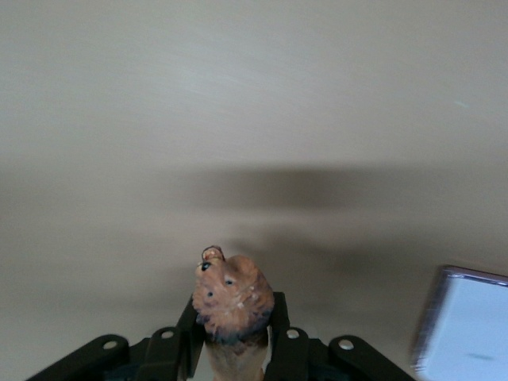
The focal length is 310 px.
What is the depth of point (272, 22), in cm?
19.6
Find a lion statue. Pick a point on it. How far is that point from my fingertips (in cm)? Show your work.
Where the fingertips would meet: at (237, 310), depth ≈ 16.4 cm
Lion statue: at (232, 299), depth ≈ 12.3 cm
Ahead = object depth - fingertip depth = 12.3 - 16.4 = -4.1 cm
Right of the fingertips ≈ 0.1 cm
Down from the fingertips ≈ -2.0 cm
Straight-line distance = √(ahead² + right² + down²) = √((-4.1)² + 0.1² + (-2.0)²) = 4.6 cm
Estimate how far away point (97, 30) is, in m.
0.199
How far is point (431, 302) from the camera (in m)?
0.233
